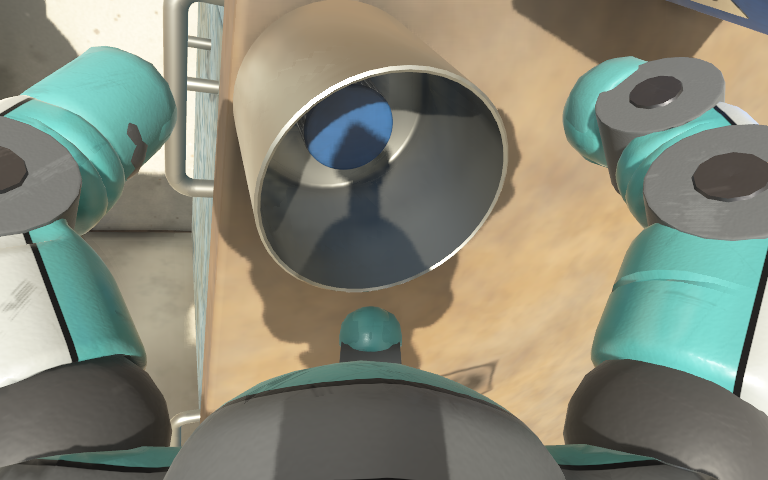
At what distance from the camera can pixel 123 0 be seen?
2.730ft

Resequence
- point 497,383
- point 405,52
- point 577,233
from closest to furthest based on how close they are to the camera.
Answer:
point 405,52 → point 577,233 → point 497,383

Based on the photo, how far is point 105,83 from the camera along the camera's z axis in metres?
0.085

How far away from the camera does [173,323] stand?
952 millimetres

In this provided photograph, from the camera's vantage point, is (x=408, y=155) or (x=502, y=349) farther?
(x=502, y=349)

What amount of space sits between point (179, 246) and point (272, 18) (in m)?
1.103

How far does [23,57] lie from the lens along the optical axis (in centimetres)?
83.7

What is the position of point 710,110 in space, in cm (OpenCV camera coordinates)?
(5.6, -2.2, 7.8)

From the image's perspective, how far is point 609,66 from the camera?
95 mm

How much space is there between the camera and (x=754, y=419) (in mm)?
52

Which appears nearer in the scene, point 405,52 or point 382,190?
point 405,52

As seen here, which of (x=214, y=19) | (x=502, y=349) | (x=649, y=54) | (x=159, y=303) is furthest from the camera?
(x=159, y=303)

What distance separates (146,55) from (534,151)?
0.927 m

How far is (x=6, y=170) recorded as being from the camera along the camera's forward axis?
6.4 centimetres

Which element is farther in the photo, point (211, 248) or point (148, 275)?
point (148, 275)

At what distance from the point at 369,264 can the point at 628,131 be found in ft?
0.299

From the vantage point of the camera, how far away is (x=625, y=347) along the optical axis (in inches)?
2.42

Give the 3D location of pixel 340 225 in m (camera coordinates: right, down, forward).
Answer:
(-0.016, -0.005, 0.169)

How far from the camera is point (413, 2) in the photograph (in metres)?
0.153

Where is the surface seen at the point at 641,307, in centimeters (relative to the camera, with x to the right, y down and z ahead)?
(3.5, 0.9, 6.2)

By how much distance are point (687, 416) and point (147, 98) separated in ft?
0.336

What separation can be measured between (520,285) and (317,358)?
0.427 feet

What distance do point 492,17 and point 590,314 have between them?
24.6 centimetres
